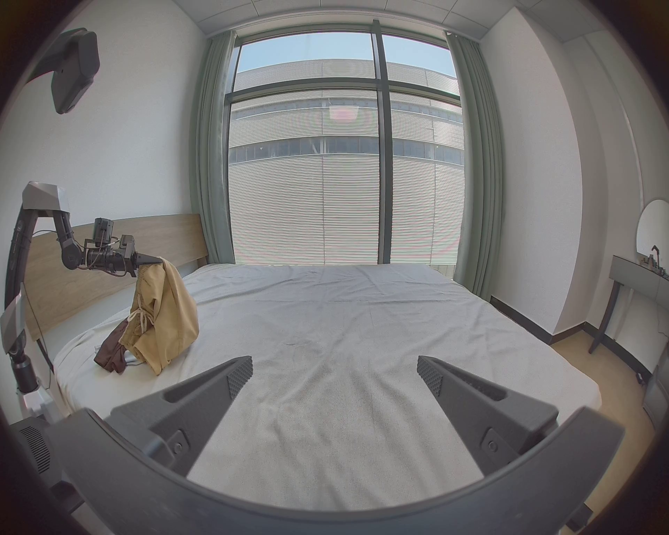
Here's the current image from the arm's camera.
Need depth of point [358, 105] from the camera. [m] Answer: 1.272 metres
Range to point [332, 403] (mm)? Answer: 337 millimetres
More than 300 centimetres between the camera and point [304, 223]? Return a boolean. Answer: false
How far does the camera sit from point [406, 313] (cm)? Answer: 69.7 centimetres
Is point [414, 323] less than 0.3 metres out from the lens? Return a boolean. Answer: false
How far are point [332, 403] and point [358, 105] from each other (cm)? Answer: 199.0 centimetres
